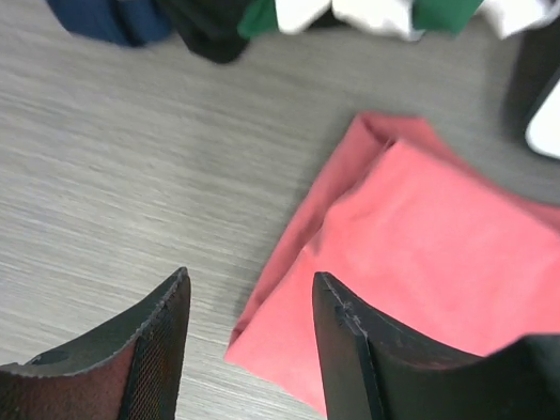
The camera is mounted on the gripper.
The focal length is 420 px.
I need to center on the cloth seen at (83, 6). Shift left or right? Answer in JSON.
=> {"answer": "left"}
What distance along the pointing axis separates the jaws from the cloth seen at (83, 6), in inches? Round it. Answer in JSON.
=> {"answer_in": 7}
